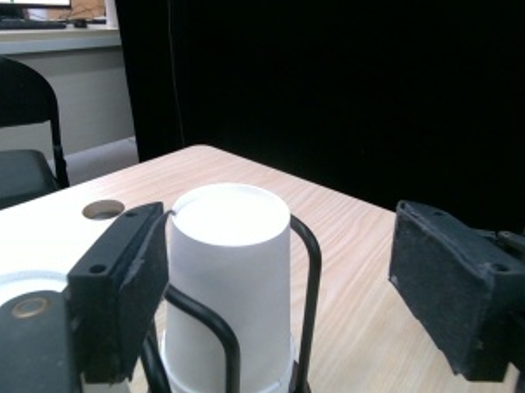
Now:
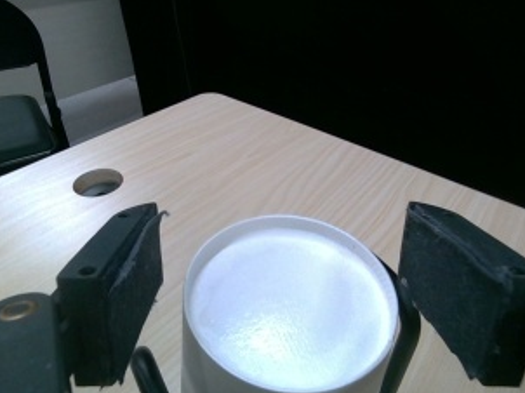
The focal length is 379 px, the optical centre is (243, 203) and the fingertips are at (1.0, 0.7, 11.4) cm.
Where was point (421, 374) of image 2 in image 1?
[358, 346]
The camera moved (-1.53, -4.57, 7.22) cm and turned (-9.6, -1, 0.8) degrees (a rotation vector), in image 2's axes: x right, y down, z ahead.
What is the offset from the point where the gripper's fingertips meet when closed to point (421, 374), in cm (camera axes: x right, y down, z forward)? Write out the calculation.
Same point in image 1: (358, 346)
Lens distortion: small
Without the rotation = (358, 346) rotated by (9.6, 1, -0.8) degrees = (361, 276)
Disparity in y = 276 − 374 = -98 px
Pixels from centre = 276 − 203 = 73 px
Depth = (focal length × move down − pixels from centre × move ahead) / disparity = (379 × (-4.57) − 73 × 7.22) / (-98) = (-1732.03 − 527.06) / (-98) = -2259.09 / (-98) = 23.1 cm
Right of the camera = (x − centre x) × depth / focal length = (421 − 243) × 23.1 / 379 = 10.8 cm
Down from the camera = (y − centre y) × depth / focal length = (374 − 203) × 23.1 / 379 = 10.4 cm
Offset = (right, down, depth) − fingertips = (10.8, 10.4, 23.1) − (1.0, 0.7, 11.4) = (9.8, 9.7, 11.7) cm
Between the fingers? no
